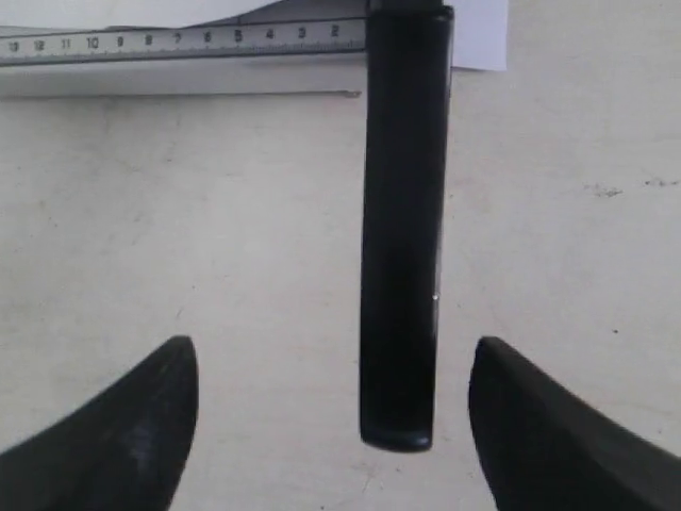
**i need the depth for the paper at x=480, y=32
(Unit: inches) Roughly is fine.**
The paper at x=480, y=32 sits about 7 in away.

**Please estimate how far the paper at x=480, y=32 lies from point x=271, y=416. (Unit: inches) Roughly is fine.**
Roughly 6 in.

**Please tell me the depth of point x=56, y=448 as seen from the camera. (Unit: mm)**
It's about 73 mm away.

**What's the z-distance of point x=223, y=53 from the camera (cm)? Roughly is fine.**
Somewhere near 17 cm.

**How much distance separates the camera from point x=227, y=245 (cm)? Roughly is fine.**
20 cm, roughly.

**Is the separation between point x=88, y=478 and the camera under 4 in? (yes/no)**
yes

